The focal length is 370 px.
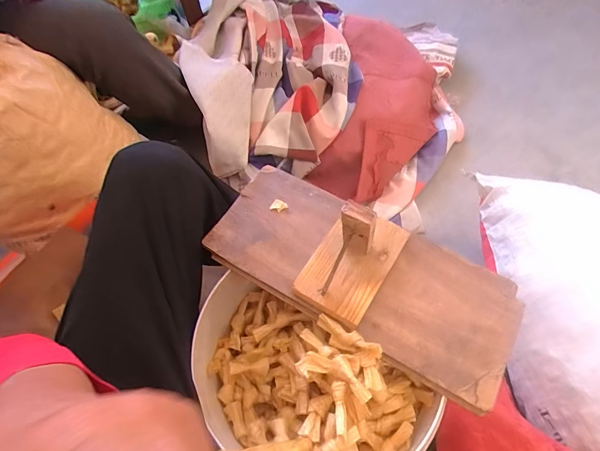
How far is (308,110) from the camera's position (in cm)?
81.7

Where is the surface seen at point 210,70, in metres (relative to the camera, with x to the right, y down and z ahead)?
(-0.185, -0.320, 0.763)

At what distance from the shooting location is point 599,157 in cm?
90.3

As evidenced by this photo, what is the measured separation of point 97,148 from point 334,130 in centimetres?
46.1

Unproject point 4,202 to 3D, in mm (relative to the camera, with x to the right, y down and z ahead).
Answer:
(-428, -33, 534)

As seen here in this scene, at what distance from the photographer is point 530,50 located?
1.087m

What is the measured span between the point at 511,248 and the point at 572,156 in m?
0.475

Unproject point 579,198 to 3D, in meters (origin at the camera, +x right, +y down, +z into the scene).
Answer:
(0.457, -0.044, 0.604)

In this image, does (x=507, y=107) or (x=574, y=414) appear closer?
(x=574, y=414)

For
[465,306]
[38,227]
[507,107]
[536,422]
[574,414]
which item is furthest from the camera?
[507,107]

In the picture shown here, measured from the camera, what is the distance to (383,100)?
0.894m

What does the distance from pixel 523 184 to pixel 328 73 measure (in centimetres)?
46.2

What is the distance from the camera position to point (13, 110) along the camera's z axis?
1.627ft

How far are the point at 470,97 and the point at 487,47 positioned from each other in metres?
0.233

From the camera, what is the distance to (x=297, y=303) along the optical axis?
0.458 metres

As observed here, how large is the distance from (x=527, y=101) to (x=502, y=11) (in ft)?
1.259

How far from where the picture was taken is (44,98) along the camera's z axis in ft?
1.730

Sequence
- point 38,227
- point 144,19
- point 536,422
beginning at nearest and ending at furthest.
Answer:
point 536,422 < point 38,227 < point 144,19

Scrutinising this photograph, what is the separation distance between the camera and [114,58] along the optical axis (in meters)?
0.621

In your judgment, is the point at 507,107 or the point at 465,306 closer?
the point at 465,306

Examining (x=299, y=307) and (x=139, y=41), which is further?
(x=139, y=41)

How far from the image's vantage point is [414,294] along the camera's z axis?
1.465 ft

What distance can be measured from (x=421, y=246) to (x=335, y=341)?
0.165 m
